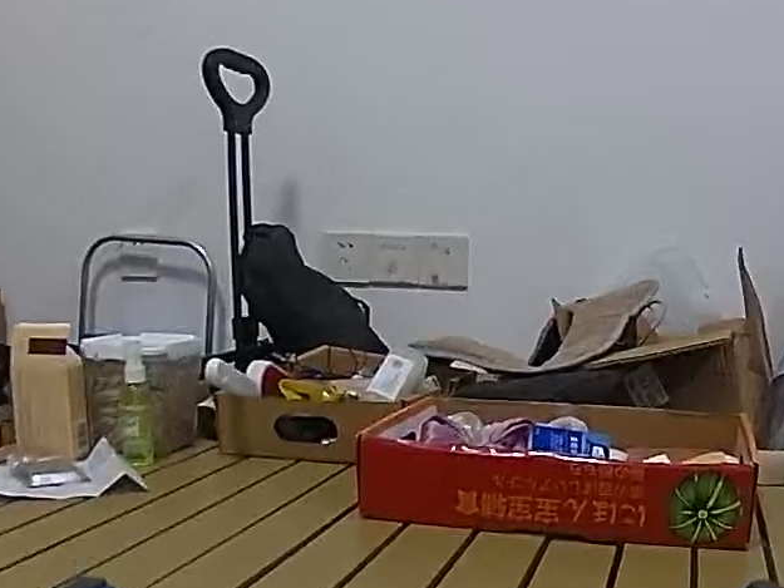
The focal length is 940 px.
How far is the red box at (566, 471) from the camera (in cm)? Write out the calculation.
Real size: about 31.7 cm
Edge pixels: (358, 460), (755, 482)
Apparent size = sqrt((755 - 358)^2 + (482 - 460)^2) = 398 px
Distance = focal length * real size / apparent size = 940 * 31.7 / 398 = 74.9 cm
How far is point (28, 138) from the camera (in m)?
1.718
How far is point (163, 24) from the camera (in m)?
1.618
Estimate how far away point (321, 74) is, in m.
1.552
